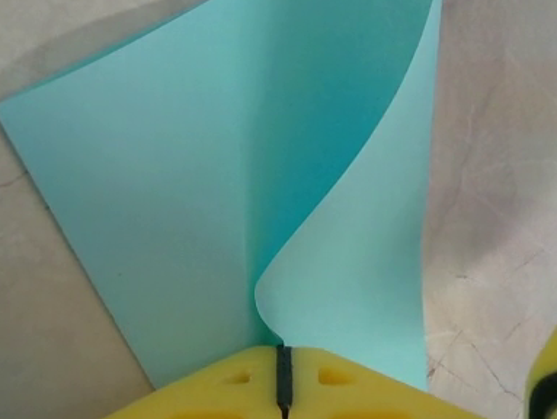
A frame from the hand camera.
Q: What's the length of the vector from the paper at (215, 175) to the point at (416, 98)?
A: Approx. 5.2 centimetres.
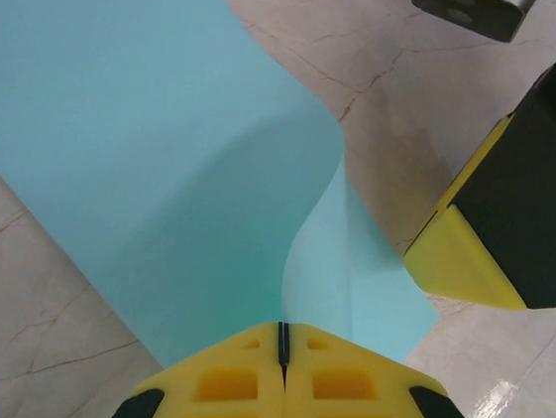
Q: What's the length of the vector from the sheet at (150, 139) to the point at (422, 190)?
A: Approx. 11.3 centimetres.
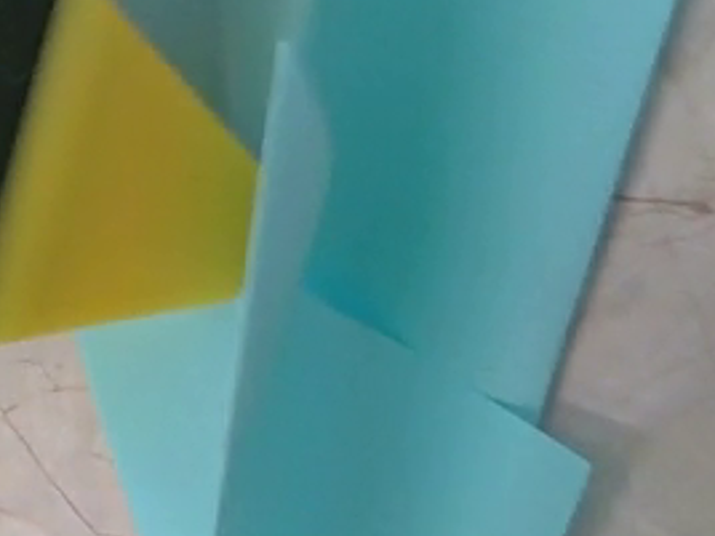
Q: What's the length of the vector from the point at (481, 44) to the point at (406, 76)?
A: Approx. 1.1 centimetres.
